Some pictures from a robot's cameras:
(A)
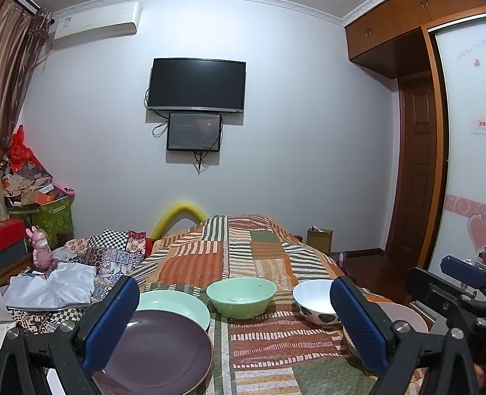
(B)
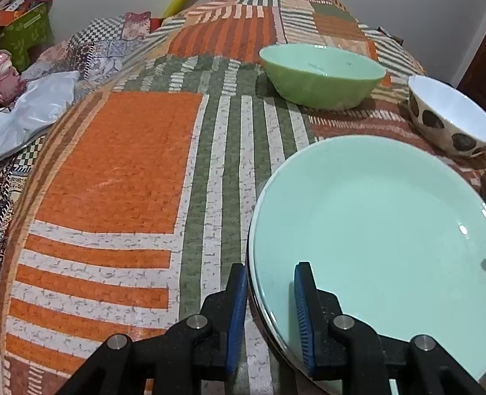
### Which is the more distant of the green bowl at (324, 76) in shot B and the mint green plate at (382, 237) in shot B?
green bowl

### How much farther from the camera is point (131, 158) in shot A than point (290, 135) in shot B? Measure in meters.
1.39

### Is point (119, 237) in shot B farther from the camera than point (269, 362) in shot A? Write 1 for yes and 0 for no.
0

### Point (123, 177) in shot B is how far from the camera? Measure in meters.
0.20

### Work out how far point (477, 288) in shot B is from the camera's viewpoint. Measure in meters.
0.11

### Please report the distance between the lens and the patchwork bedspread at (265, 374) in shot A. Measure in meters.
0.25

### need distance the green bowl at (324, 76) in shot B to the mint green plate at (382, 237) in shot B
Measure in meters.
0.15

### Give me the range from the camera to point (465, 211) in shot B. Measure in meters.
0.15

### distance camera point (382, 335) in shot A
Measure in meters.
0.06

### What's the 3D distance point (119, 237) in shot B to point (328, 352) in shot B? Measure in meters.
0.15

